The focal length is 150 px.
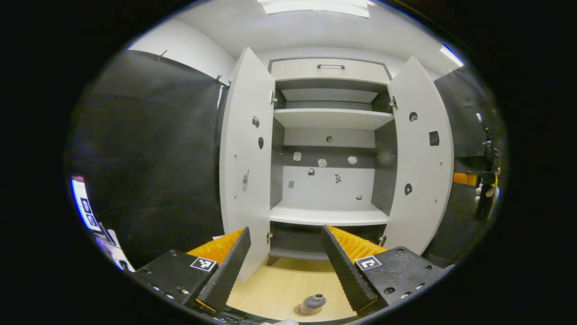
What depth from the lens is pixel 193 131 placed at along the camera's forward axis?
2.610ft

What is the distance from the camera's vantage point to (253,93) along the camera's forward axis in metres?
0.33

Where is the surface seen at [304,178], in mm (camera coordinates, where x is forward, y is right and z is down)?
(738, 84, 83)

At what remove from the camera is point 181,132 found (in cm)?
71.0

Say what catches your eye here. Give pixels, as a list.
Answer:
- grey bottle (312, 303)

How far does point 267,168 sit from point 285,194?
1.150 feet

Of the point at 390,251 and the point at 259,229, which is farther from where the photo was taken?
the point at 259,229

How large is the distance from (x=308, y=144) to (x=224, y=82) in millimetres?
990

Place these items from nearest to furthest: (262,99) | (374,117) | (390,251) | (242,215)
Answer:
1. (390,251)
2. (242,215)
3. (262,99)
4. (374,117)

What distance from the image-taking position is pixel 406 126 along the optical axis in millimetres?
322

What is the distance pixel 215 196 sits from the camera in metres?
1.02

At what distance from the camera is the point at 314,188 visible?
72.8 centimetres

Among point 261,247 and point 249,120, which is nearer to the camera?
point 249,120

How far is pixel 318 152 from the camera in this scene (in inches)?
28.24

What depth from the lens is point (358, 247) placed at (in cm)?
9.1

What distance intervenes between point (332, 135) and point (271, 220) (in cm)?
54.7

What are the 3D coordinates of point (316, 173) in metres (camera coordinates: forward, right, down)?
(0.723, 0.147, 0.048)

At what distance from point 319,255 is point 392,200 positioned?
0.40m
